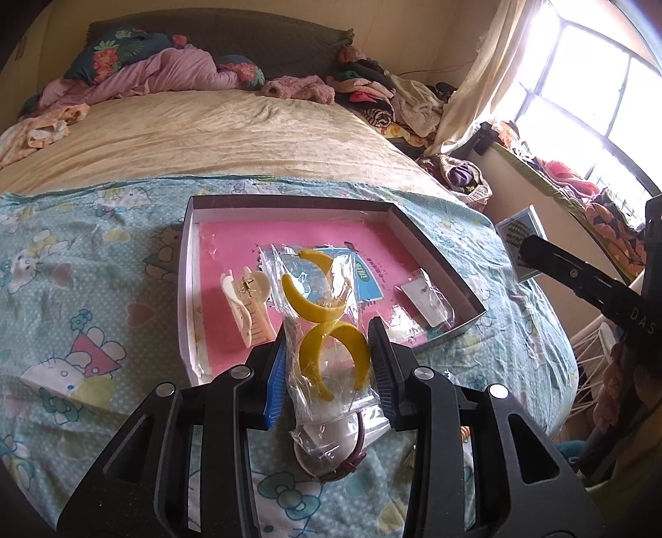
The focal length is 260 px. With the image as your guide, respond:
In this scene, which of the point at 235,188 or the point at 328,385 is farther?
the point at 235,188

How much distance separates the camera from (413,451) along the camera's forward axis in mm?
163

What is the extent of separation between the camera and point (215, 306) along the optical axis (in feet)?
0.680

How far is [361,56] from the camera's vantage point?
1.466m

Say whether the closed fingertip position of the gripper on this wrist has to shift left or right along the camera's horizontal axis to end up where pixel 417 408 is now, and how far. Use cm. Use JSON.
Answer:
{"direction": "right", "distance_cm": 2.7}

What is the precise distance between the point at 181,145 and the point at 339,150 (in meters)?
0.416

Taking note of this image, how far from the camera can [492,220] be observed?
155.9 cm

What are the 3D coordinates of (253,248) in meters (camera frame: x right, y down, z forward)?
(-0.086, -0.017, 0.274)

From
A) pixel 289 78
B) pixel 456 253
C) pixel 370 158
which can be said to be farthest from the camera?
pixel 289 78

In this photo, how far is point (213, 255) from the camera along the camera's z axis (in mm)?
249

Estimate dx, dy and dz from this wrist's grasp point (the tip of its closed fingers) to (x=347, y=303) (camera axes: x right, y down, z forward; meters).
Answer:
(0.008, -0.017, -0.017)

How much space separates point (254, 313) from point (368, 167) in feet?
1.753

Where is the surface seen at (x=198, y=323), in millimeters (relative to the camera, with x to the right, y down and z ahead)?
(-111, 49, 190)

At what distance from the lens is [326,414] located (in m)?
0.097

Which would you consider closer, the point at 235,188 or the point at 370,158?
the point at 235,188

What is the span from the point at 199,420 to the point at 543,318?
568 mm

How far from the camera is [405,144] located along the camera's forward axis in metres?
1.562

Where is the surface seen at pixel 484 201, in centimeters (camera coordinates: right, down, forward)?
(95.1, -38.9, 134.1)

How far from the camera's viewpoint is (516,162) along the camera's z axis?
1.337 meters

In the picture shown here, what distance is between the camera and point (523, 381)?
237mm

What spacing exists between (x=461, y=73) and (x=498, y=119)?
19.82 inches

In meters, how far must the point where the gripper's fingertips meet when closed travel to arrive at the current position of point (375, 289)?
0.158

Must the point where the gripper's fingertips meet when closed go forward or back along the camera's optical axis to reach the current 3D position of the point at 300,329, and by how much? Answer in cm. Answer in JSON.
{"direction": "back", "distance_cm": 3.0}

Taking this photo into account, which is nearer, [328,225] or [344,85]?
[328,225]

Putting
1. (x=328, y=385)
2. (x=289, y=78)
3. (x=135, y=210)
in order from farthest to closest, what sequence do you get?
(x=289, y=78) → (x=135, y=210) → (x=328, y=385)

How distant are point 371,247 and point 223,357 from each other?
23.7 centimetres

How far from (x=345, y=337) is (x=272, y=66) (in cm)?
196.1
